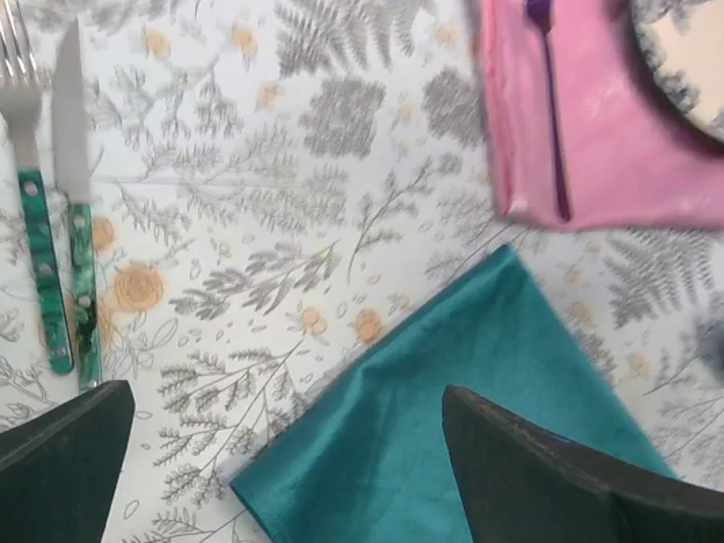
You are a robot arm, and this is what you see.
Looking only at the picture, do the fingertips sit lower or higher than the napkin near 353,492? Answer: higher
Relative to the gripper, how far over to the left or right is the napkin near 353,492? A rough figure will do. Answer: 4 centimetres right
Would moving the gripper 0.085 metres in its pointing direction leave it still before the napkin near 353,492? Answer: no
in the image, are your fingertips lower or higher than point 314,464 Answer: higher
